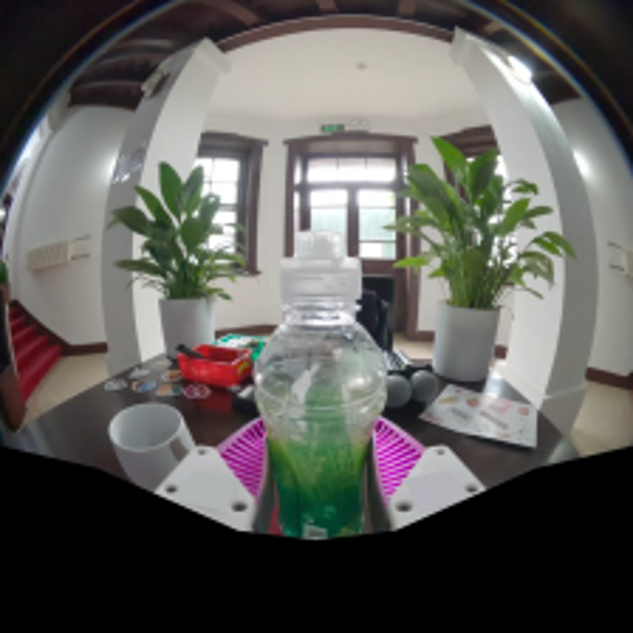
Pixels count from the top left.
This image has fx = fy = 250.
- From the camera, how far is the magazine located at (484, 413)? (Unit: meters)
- Relative to the camera, the magazine located at (484, 413) sits at a depth of 0.319 meters.
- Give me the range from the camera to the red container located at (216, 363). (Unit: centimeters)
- The red container located at (216, 363) has a depth from the camera of 42.8 centimeters.
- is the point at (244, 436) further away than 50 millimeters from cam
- Yep.
